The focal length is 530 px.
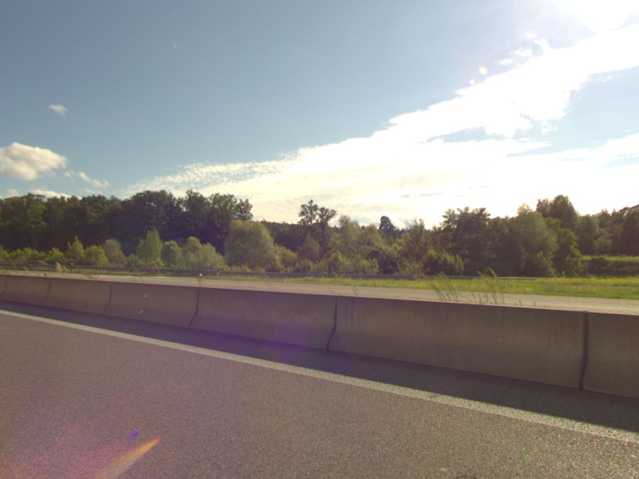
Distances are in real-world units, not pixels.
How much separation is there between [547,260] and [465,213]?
11135mm

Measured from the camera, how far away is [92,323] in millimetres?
11797

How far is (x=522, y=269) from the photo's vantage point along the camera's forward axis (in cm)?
5819

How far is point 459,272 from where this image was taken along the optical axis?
53.6 metres

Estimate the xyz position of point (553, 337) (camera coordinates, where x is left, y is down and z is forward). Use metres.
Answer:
(-2.62, 1.07, 5.94)

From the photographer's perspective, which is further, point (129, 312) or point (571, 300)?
point (571, 300)

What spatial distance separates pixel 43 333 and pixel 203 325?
3319 mm

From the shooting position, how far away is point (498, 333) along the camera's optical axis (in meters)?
6.32

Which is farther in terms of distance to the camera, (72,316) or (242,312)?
(72,316)

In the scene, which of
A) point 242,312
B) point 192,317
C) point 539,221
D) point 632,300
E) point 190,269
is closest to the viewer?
point 242,312

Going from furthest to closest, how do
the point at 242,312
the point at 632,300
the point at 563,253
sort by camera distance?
1. the point at 563,253
2. the point at 632,300
3. the point at 242,312

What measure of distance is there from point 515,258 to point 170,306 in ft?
173

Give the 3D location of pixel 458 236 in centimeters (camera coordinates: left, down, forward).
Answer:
(-1672, -37, 6351)

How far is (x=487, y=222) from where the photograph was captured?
6404 centimetres

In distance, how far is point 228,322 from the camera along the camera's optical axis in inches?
375

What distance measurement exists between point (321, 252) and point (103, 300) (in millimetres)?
58015

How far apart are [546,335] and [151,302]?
8157 millimetres

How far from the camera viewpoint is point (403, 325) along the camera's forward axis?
23.7 ft

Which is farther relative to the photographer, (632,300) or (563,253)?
(563,253)

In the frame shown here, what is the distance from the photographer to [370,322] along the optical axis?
756 cm

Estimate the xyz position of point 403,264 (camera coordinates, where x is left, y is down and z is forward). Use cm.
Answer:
(-939, 273, 5903)

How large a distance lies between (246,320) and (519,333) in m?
4.78

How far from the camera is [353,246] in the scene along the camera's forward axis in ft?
231
